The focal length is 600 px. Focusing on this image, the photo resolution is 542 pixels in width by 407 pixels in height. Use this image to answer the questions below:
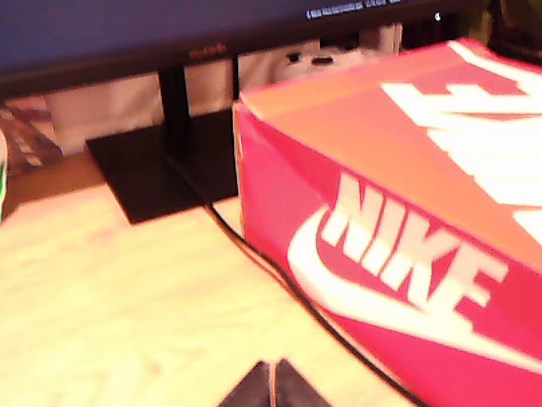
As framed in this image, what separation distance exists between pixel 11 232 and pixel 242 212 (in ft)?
0.650

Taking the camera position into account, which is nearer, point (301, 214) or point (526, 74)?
point (301, 214)

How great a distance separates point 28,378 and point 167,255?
0.457 ft

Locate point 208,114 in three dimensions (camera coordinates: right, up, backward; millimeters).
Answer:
(-69, 98, -674)

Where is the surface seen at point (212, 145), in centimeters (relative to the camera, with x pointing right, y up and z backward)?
(-5.9, 5.8, -60.9)

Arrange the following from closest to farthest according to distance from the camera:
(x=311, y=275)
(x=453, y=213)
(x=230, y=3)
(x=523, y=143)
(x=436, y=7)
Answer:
(x=453, y=213)
(x=523, y=143)
(x=311, y=275)
(x=230, y=3)
(x=436, y=7)

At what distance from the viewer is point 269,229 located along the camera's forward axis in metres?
0.416

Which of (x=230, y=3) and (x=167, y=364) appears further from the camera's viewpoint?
(x=230, y=3)

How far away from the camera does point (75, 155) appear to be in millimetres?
616

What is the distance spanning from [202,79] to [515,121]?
0.389m

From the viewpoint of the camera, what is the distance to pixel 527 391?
25.5 centimetres

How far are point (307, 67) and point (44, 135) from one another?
0.937 feet

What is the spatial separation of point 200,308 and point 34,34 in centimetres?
22.7

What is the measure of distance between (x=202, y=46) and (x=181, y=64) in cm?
2.3

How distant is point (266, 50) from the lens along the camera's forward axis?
52.0 cm

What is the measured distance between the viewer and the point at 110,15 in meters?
0.454

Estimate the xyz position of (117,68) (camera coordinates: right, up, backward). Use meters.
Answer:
(-0.117, 0.102, -0.470)

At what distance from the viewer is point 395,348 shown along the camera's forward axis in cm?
32.6

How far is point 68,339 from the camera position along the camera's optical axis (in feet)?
1.232

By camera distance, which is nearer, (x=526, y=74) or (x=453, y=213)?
(x=453, y=213)

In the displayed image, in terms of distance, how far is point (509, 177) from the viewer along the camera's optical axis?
306 millimetres

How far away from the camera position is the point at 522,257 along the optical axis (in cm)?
24.3

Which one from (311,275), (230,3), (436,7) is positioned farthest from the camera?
(436,7)
